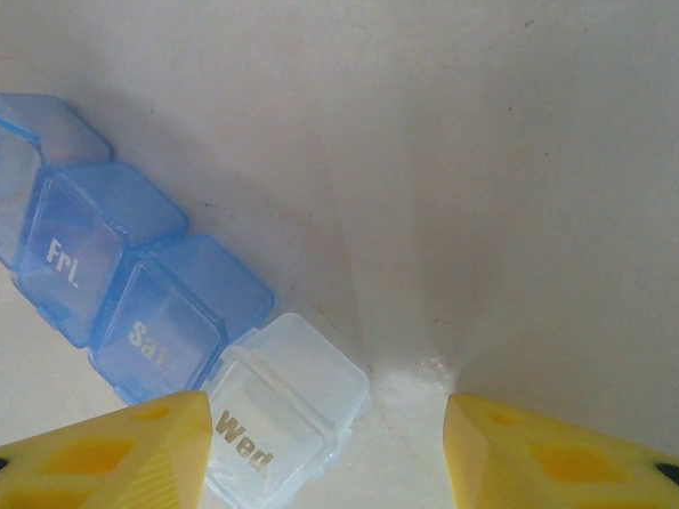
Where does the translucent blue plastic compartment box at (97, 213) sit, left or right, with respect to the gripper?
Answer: left
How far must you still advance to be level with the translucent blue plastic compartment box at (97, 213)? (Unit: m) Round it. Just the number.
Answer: 0.02
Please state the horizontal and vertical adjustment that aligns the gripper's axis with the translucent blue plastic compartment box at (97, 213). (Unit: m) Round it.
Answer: 0.05 left, 0.04 up
